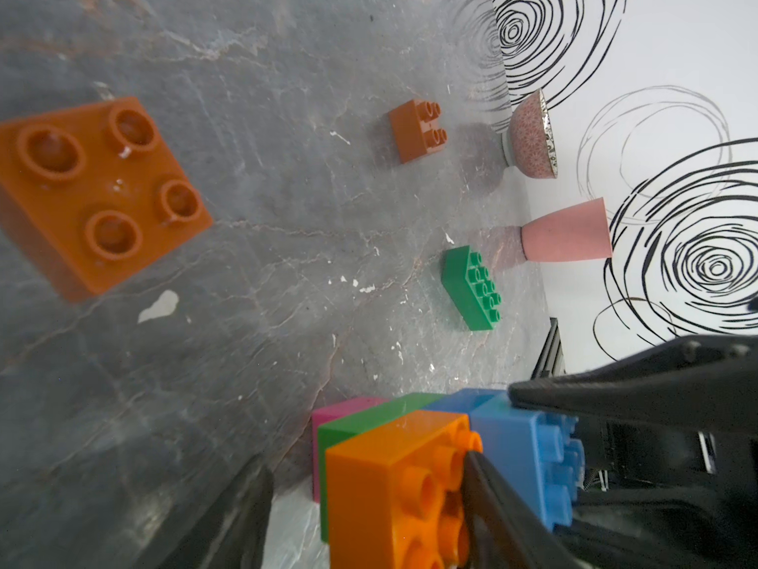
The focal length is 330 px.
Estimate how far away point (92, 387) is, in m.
0.078
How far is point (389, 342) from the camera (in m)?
0.179
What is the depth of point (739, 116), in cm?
47.5
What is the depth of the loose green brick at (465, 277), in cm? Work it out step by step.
Physical span ≈ 7.0 cm
Edges: (450, 249), (493, 328)
Span in pixels = √((493 - 450)² + (328 - 249)²) = 90 px
Distance = focal length · physical span / span in pixels = 330 · 7.0 / 90 = 25.7 cm
